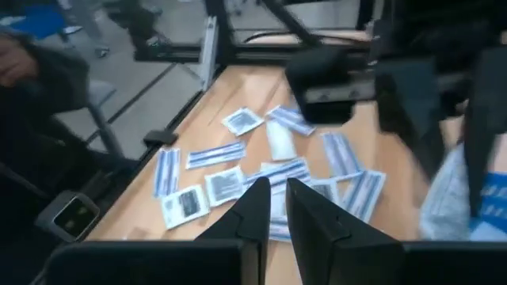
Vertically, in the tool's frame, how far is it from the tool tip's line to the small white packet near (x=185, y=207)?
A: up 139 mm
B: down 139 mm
B

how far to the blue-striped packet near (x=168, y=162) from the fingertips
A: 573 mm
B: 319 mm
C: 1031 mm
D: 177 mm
B

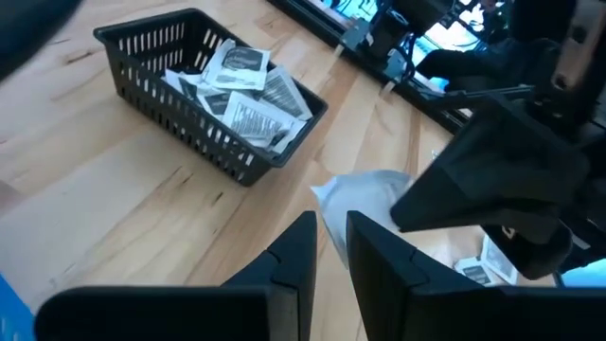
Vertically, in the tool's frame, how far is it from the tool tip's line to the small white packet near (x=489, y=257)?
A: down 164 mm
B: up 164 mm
A

